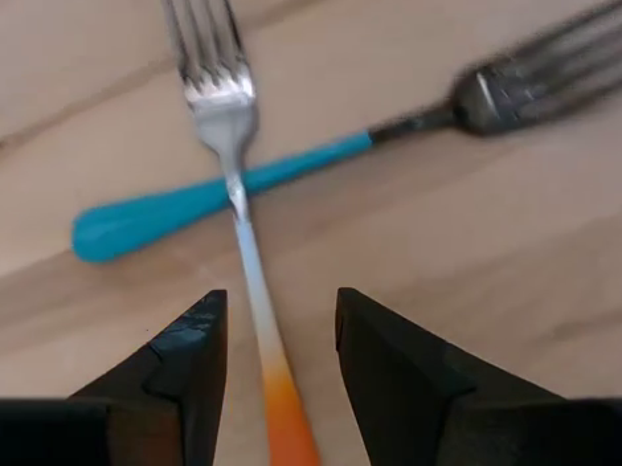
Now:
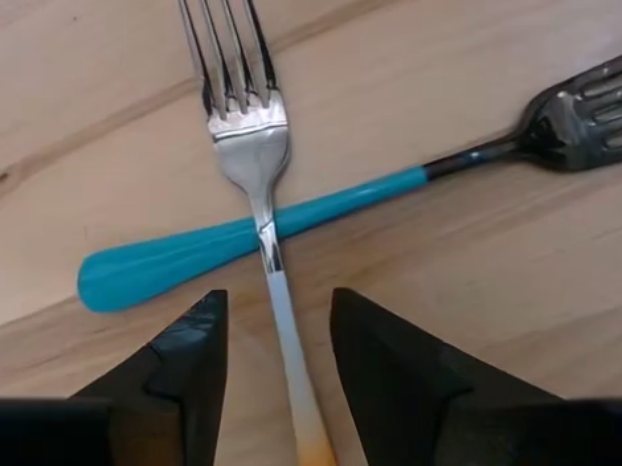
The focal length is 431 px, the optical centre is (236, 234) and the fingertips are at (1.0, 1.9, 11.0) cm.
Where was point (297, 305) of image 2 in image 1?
[263, 254]
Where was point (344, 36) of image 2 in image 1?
[301, 23]
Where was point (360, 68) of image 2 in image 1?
[315, 50]
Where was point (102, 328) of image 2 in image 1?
[93, 277]
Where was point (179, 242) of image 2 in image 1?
[161, 202]
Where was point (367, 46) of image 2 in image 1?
[321, 32]
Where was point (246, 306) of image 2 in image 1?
[216, 254]
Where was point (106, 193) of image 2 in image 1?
[95, 158]
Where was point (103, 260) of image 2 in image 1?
[94, 216]
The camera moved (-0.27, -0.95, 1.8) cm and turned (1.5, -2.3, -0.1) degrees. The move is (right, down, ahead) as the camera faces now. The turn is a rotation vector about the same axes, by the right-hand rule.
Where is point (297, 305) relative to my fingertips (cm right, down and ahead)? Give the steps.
Match in image 1: (263, 254)
Lens distortion: small
Without the rotation = (263, 254) rotated by (-1.5, 2.3, 0.1) degrees = (280, 265)
Shift in y = 265 - 305 = -40 px
Pixels from centre = 265 - 234 = 31 px
Depth = (focal length × move down - pixels from centre × move ahead) / shift = (431 × (-0.95) - 31 × 1.8) / (-40) = (-409.45 - 55.8) / (-40) = -465.25 / (-40) = 11.6 cm
Right of the camera = (x - centre x) × depth / focal length = (297 - 236) × 11.6 / 431 = 1.6 cm
Down from the camera = (y - centre y) × depth / focal length = (305 - 234) × 11.6 / 431 = 1.9 cm
From the fingertips = (right, down, depth) - fingertips = (1.6, 1.9, 11.6) - (1.0, 1.9, 11.0) = (0.6, 0.0, 0.6) cm
Would closing now pinch that exact spot? maybe
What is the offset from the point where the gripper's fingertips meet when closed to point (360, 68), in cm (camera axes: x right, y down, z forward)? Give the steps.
Match in image 1: (315, 50)
Lens distortion: small
Without the rotation = (315, 50) rotated by (-1.5, 2.3, 0.1) degrees = (332, 62)
Shift in x = 332 - 360 = -28 px
Pixels from centre = 332 - 236 = 96 px
Depth = (focal length × move right - pixels from centre × move ahead) / shift = (431 × (-0.27) - 96 × 1.8) / (-28) = (-116.37 - 172.8) / (-28) = -289.17 / (-28) = 10.3 cm
Right of the camera = (x - centre x) × depth / focal length = (360 - 236) × 10.3 / 431 = 3.0 cm
Down from the camera = (y - centre y) × depth / focal length = (68 - 234) × 10.3 / 431 = -4.0 cm
From the fingertips = (right, down, depth) - fingertips = (3.0, -4.0, 10.3) - (1.0, 1.9, 11.0) = (2.0, -5.9, -0.7) cm
Would closing now pinch that exact spot? no
